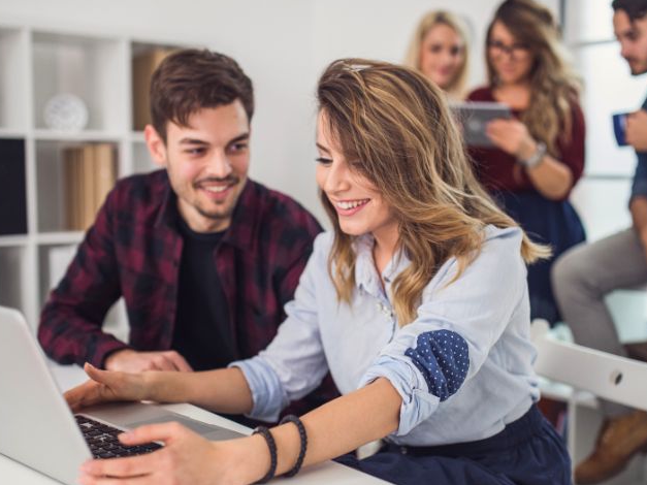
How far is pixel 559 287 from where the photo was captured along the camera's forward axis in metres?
2.87

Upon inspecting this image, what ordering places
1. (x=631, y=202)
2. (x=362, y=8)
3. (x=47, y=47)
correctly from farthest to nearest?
(x=362, y=8), (x=47, y=47), (x=631, y=202)

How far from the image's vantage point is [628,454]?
8.65 feet

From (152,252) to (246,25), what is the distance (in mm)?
2529

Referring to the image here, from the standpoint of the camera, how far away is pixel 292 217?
79.6 inches

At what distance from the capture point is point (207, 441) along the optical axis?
1044 millimetres

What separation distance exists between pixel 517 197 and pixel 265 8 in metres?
1.89

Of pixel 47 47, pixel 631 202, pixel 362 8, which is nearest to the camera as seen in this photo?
pixel 631 202

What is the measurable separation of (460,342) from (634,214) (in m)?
1.75

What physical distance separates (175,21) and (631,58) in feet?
7.05

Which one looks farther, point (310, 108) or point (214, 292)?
point (310, 108)

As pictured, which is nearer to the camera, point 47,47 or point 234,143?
point 234,143

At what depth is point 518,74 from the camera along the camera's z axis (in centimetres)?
319

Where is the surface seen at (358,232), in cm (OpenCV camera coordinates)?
(6, -2, 144)

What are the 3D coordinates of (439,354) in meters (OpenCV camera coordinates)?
(0.16, 0.15, 1.20)

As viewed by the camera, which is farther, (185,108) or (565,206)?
(565,206)

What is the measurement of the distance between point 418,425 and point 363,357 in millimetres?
157

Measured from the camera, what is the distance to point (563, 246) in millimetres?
3187

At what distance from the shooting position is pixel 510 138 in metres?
3.03

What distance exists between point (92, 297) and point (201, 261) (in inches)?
10.5

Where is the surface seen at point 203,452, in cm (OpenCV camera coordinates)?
(-14, 24, 102)

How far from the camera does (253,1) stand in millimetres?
4359

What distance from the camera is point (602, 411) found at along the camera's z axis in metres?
2.74
